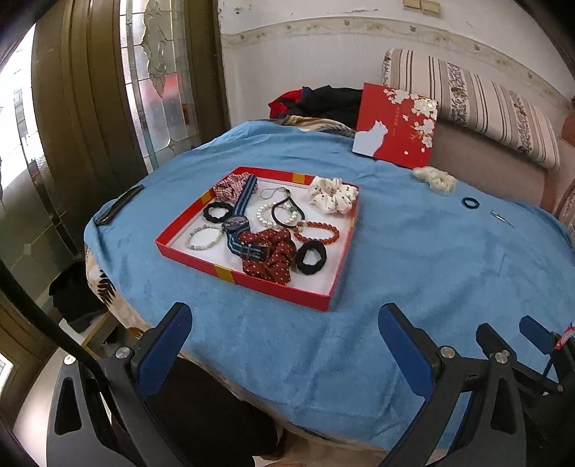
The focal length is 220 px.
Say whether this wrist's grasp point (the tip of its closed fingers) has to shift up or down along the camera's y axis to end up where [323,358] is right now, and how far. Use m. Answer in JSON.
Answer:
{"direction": "down", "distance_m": 0.084}

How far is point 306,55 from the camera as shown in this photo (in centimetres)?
79.7

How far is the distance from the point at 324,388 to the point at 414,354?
0.147 meters

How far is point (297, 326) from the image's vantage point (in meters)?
0.225

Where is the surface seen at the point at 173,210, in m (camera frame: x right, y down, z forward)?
(-0.226, -0.061, 0.401)

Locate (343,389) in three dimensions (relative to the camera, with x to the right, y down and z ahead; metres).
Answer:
(0.055, 0.143, 0.173)

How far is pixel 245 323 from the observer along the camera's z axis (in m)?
0.231

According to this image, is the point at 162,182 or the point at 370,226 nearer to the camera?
the point at 370,226

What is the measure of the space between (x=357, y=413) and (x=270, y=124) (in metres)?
0.831

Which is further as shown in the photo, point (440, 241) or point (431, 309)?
point (440, 241)

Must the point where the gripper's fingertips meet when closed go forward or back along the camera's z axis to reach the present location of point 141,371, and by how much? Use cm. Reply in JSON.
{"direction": "back", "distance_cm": 7.6}

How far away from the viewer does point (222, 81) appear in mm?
968

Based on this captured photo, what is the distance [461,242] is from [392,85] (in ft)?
1.740

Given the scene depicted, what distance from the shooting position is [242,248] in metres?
0.267

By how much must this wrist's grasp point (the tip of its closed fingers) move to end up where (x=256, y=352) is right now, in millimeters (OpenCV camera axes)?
(-30, 81, 76)

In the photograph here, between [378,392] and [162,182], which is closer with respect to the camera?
[378,392]

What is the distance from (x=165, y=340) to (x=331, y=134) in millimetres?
758

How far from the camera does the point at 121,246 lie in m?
0.335

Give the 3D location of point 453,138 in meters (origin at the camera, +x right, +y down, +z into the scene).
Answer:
(0.541, -0.331, 0.503)

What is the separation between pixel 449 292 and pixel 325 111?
78.9 cm

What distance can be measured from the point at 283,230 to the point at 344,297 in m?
0.113

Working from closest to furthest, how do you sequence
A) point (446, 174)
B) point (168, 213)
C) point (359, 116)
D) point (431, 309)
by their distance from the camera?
point (431, 309) → point (168, 213) → point (446, 174) → point (359, 116)

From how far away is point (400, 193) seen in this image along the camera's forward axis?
43.1 cm

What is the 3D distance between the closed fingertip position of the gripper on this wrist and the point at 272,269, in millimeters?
117

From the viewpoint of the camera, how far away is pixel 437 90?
0.446 meters

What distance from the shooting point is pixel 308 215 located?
36.5 centimetres

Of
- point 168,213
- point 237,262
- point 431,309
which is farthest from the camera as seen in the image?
point 168,213
